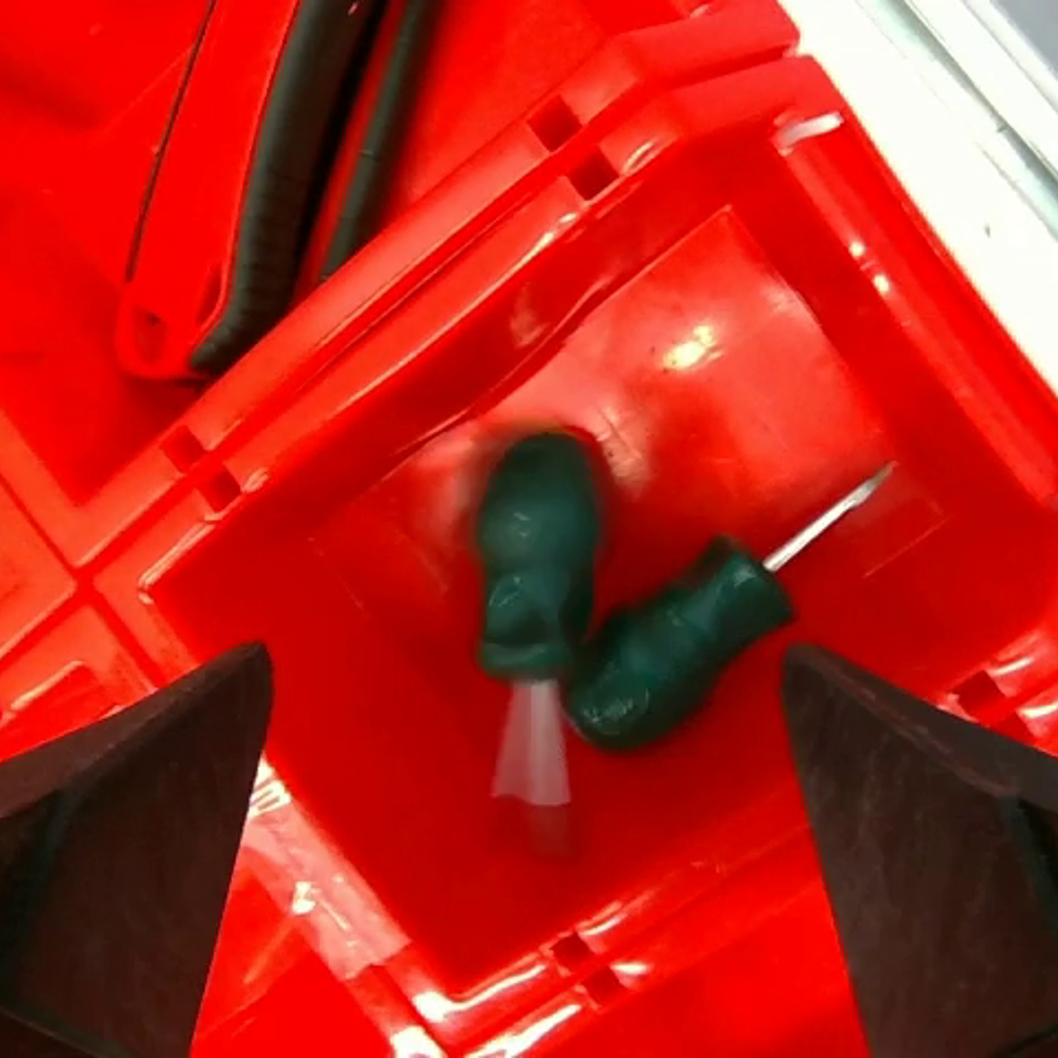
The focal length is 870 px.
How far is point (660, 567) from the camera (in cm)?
22.9
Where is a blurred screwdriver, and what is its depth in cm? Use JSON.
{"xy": [541, 563], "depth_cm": 20.6}
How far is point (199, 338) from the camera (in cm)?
19.4
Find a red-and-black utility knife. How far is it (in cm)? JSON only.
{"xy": [270, 199], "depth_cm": 18.8}
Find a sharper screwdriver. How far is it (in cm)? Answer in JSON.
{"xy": [673, 646], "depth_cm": 19.8}
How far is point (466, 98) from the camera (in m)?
0.219
